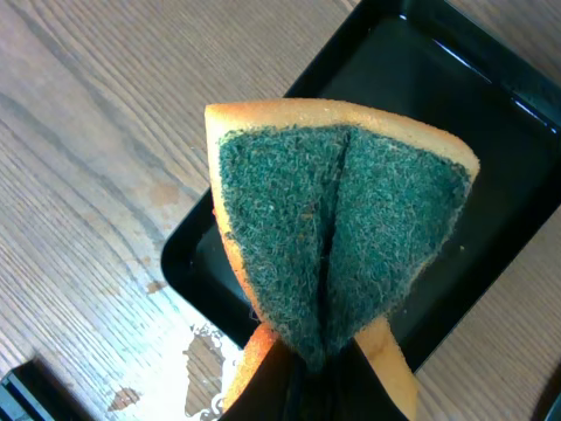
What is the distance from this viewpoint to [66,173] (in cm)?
33.5

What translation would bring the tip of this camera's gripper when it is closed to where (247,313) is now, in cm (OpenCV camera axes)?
(-3.4, 4.8, 20.7)

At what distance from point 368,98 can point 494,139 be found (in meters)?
0.099

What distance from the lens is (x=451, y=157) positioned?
6.8 cm

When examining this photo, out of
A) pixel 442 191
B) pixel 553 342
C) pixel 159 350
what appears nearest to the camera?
pixel 442 191

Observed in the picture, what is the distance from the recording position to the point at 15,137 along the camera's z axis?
13.55 inches

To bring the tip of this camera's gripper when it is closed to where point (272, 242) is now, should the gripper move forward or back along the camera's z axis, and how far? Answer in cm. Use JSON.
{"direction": "back", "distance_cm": 2.3}

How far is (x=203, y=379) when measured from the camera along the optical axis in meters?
0.309

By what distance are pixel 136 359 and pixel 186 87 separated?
0.226 meters

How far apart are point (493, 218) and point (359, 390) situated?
25.3 cm

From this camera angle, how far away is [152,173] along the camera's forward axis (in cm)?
32.1

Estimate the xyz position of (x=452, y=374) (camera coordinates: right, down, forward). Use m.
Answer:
(0.130, 0.124, 0.274)

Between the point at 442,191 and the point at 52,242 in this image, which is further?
the point at 52,242

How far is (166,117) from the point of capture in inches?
12.59

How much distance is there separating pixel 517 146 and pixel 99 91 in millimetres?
336

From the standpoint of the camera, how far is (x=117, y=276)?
32.4 centimetres

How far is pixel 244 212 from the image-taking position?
7.1 cm

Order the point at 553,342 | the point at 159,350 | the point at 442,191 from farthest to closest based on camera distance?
the point at 159,350 → the point at 553,342 → the point at 442,191

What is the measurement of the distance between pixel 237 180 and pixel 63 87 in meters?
0.334

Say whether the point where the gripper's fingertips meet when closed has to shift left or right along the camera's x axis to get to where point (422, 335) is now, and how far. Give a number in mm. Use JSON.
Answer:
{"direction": "right", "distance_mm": 96}

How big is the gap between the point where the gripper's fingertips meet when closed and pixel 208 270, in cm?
22.2

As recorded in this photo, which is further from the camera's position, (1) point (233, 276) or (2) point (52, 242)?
(2) point (52, 242)

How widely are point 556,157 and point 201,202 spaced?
260 mm

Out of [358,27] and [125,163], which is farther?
[125,163]

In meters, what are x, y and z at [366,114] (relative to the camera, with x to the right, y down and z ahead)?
(0.017, -0.019, 0.072)

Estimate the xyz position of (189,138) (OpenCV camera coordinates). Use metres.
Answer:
(-0.073, -0.058, 0.316)

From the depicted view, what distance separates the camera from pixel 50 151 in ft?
1.108
